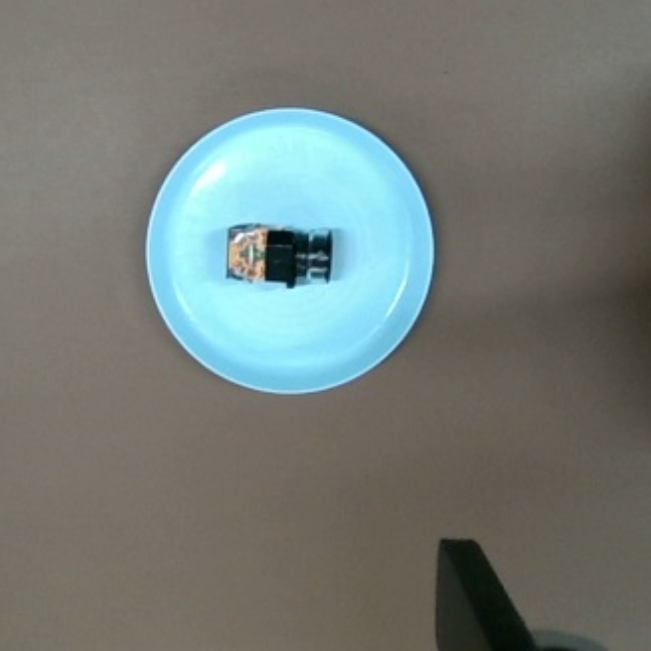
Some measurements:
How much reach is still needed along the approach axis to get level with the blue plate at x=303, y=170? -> About 348 millimetres, forward only.
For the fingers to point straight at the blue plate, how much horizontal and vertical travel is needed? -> Move 39 millimetres right and 109 millimetres up to align with the blue plate.
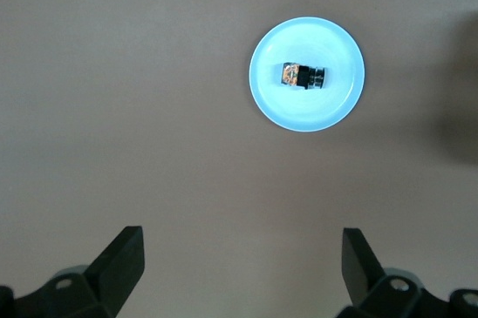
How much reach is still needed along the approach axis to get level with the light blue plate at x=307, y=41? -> About 398 millimetres, forward only.
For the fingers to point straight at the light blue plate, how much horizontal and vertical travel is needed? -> Move 79 millimetres right and 153 millimetres up to align with the light blue plate.
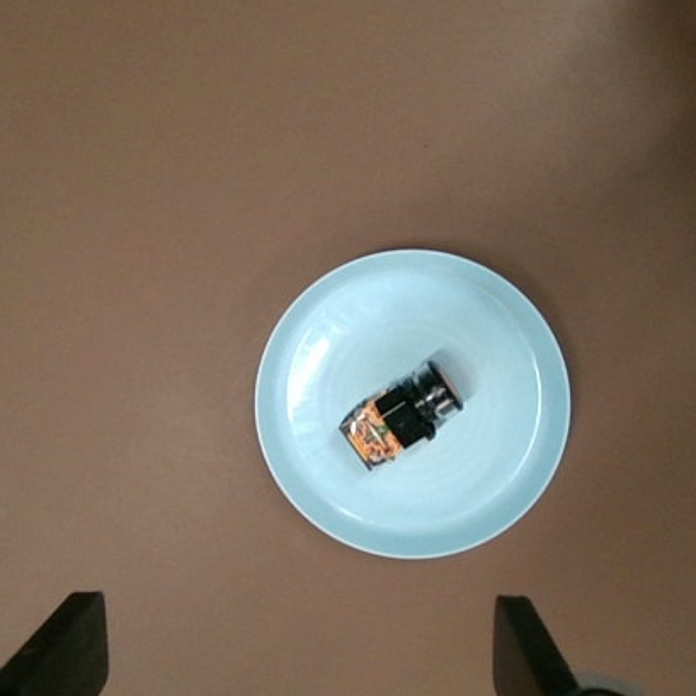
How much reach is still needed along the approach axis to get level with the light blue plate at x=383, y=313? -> About 237 millimetres, forward only.
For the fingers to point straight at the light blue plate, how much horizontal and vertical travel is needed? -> Move 34 millimetres right and 82 millimetres up to align with the light blue plate.
